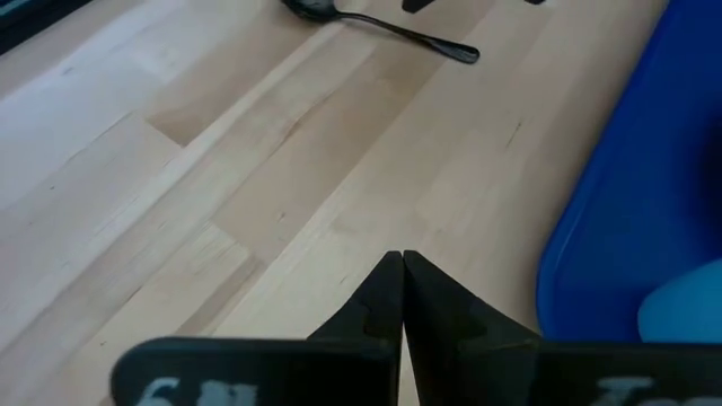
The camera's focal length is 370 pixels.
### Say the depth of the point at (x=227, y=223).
about 21.4 centimetres

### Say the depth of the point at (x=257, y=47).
about 26.9 centimetres

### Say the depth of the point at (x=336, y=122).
about 25.2 centimetres

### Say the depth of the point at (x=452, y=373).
about 6.1 centimetres

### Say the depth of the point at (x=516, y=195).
about 24.7 centimetres

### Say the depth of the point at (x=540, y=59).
about 30.0 centimetres

